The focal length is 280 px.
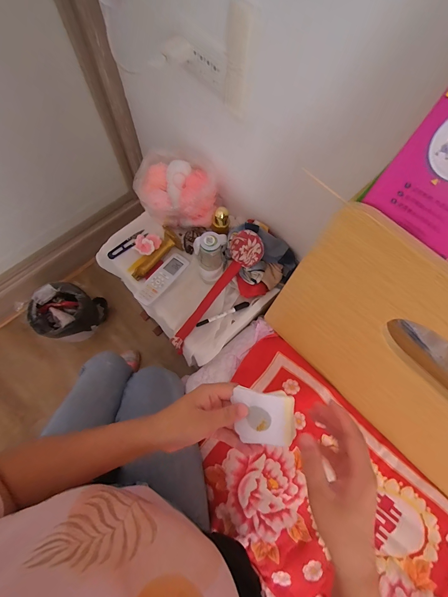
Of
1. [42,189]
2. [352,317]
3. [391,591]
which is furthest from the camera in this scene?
[42,189]

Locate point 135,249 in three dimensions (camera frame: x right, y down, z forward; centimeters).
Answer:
(-23.7, -13.0, 74.6)

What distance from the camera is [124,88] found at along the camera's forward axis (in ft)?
2.643

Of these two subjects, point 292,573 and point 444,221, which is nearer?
point 444,221

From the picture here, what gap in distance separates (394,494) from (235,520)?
0.319 metres

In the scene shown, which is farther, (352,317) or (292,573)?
(292,573)

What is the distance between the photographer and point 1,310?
1051 mm

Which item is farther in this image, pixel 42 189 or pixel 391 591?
pixel 42 189

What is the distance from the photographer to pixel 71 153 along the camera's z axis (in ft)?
3.137

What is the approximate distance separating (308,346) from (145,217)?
54.4 centimetres

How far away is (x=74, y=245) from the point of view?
1.107m

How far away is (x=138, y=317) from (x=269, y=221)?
0.723m

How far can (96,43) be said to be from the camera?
0.706 meters

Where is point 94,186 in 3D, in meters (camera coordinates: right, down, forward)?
(-0.528, -0.457, 1.139)

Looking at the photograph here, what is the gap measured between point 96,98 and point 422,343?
40.29 inches

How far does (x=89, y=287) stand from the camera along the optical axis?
128.5 cm

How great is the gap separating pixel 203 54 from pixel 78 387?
2.261 ft

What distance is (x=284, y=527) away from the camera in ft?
1.762

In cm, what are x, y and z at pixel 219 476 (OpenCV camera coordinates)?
(-0.9, 36.3, 56.9)

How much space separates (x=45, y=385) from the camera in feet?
3.610

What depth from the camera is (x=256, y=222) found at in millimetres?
671

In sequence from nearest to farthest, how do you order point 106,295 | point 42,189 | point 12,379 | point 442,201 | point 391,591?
point 442,201 → point 391,591 → point 42,189 → point 12,379 → point 106,295

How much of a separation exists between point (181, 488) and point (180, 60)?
79.6cm
